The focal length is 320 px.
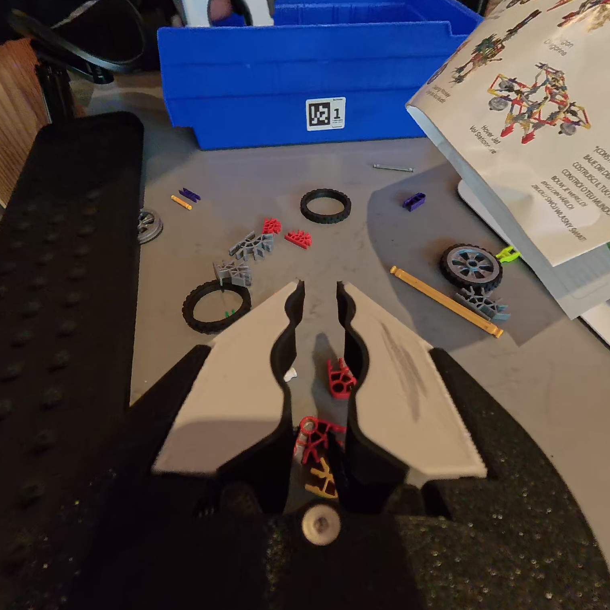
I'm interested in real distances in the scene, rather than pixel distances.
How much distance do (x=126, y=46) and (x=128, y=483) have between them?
429mm

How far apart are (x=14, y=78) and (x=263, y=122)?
1.592 ft

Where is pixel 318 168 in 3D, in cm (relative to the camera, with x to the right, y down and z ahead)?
(1.7, -13.8, 33.7)

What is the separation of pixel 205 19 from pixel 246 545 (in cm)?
39.8

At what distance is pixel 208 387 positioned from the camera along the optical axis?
0.082 m

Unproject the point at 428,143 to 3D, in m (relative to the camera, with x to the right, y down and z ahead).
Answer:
(0.142, -0.180, 0.364)

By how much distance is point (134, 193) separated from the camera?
289 millimetres

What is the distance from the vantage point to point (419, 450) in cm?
6.4

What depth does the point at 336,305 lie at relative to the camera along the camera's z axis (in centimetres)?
22.5

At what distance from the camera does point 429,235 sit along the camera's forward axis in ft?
0.878

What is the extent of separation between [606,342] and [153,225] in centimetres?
33.9

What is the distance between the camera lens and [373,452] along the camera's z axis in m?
0.067

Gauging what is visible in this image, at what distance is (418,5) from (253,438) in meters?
0.526

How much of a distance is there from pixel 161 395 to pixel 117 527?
3.0 cm

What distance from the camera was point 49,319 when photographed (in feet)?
0.653

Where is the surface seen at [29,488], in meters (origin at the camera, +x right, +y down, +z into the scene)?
(-0.116, 0.079, 0.143)

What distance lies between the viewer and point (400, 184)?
315 mm

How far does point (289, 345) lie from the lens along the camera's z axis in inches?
4.04

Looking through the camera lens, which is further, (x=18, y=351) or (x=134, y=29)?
(x=134, y=29)
